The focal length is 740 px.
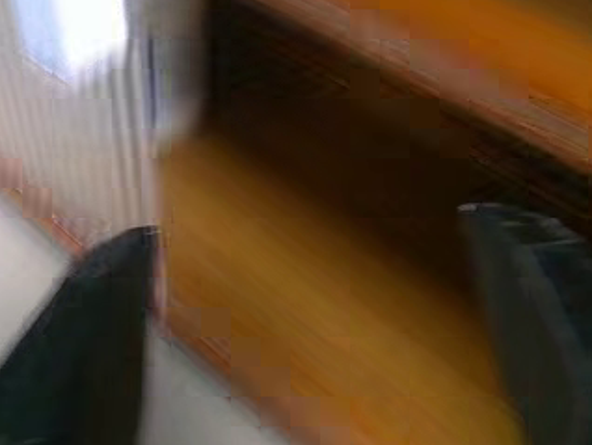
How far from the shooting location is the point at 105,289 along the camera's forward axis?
92 millimetres

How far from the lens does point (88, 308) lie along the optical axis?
0.088 metres

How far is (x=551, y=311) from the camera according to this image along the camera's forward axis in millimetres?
86

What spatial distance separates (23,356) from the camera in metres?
0.080

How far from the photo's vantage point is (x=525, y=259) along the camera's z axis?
9.6 cm

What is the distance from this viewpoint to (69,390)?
7.5cm

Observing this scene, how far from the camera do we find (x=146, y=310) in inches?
3.99
